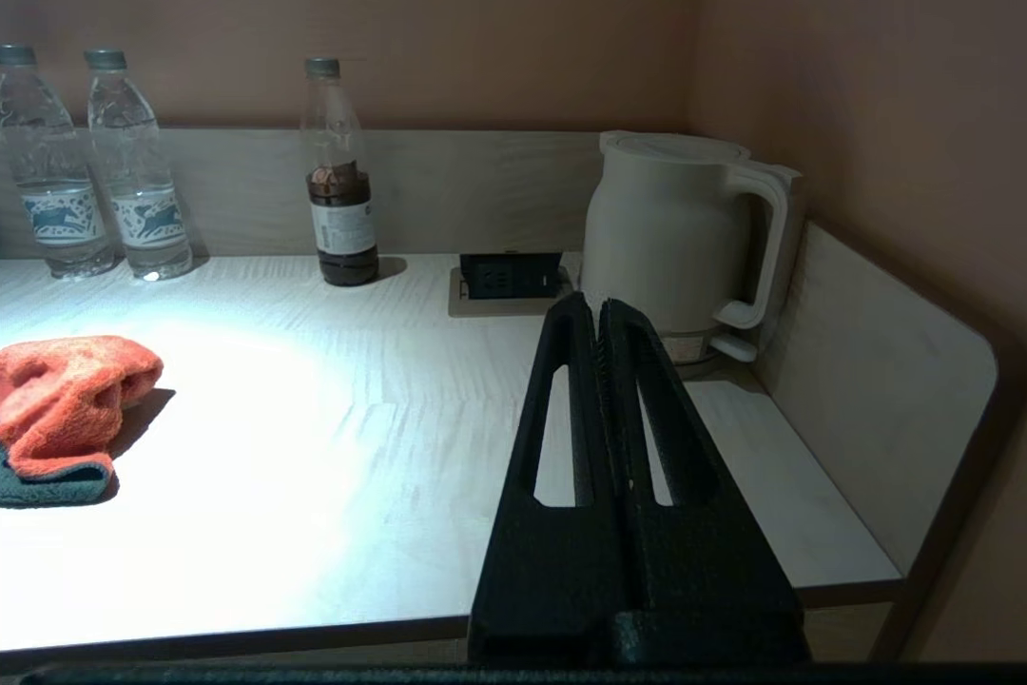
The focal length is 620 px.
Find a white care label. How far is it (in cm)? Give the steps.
Pixel: (344, 234)
Edge pixels: (314, 229), (373, 228)
Size in pixels = √((373 - 314)² + (229 - 228)²) = 59 px
Actual size ≈ 6.1 cm
Depth = focal length · actual size / size in pixels = 620 · 6.1 / 59 = 64.1 cm
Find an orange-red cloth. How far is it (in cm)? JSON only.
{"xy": [52, 388], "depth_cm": 40.7}
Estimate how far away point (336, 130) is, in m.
0.613
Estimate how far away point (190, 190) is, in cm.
70.0
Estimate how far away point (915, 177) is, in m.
0.367
